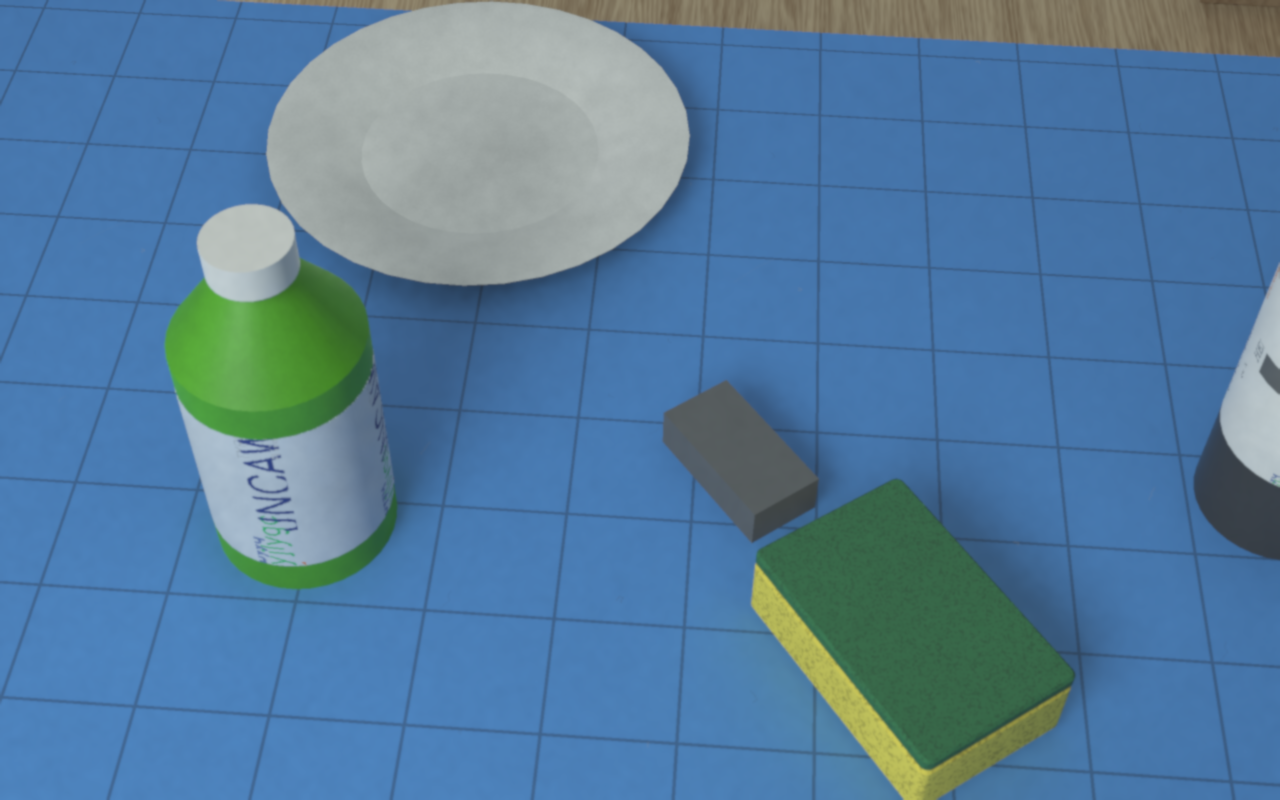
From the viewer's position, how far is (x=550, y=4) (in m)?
1.964

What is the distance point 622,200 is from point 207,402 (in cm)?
24.7

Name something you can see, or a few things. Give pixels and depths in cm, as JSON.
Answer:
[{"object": "plate", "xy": [477, 143], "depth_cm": 79.2}, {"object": "sponge", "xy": [909, 641], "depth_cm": 59.3}]

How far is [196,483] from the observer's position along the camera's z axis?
0.674 m

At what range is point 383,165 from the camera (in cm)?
78.2

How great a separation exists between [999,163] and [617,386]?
0.706 ft

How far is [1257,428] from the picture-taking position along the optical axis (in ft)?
2.035

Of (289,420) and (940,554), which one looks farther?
(940,554)

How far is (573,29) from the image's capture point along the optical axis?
83.0cm

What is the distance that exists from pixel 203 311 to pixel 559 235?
213 mm

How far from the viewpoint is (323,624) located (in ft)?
2.080

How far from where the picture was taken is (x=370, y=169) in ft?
2.560

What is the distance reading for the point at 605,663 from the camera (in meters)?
0.625

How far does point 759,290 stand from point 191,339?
26.1cm

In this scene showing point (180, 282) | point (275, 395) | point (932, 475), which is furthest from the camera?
point (180, 282)

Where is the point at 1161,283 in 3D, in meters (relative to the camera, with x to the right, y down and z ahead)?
(0.219, -0.049, 0.747)

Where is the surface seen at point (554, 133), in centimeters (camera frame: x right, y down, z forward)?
(-3.8, -12.0, 79.7)

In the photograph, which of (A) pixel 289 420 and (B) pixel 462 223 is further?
(B) pixel 462 223
